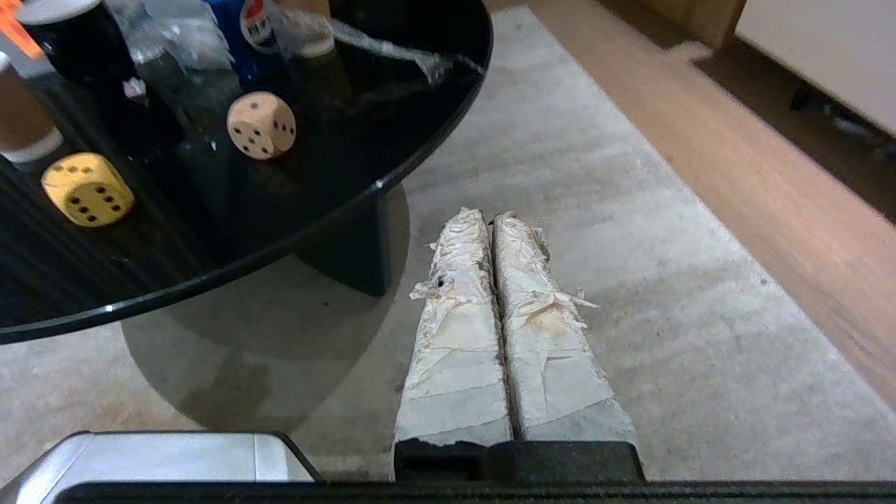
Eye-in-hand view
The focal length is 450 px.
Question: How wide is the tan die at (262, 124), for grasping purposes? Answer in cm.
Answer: 7

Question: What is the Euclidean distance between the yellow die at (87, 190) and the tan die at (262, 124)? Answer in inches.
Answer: 6

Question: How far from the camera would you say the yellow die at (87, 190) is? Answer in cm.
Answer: 40

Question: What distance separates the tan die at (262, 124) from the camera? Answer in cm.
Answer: 44

